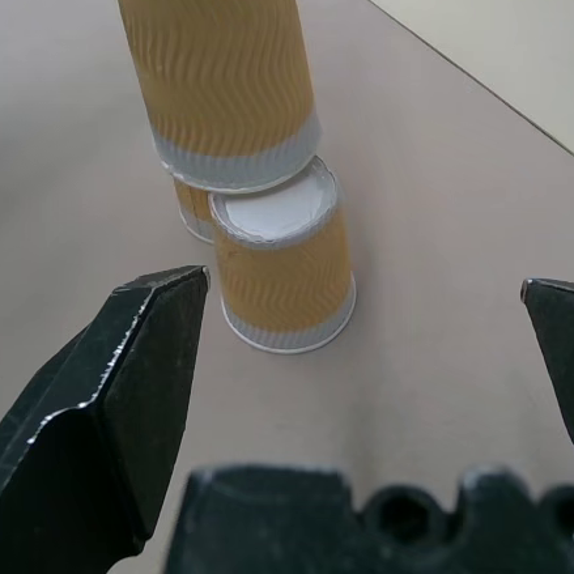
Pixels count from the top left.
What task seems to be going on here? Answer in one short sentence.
Paper cups seem to be getting stacked into a small pyramid.
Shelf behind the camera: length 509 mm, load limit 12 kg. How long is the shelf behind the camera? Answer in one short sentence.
The shelf behind the camera is 509 mm long.
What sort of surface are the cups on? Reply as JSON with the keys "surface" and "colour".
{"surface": "smooth, flat tabletop", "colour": "pinkish grey"}
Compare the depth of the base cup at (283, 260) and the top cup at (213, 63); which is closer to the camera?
The top cup.
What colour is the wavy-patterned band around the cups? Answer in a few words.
Golden brown
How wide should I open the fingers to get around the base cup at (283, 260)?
Approx. 6 centimetres.
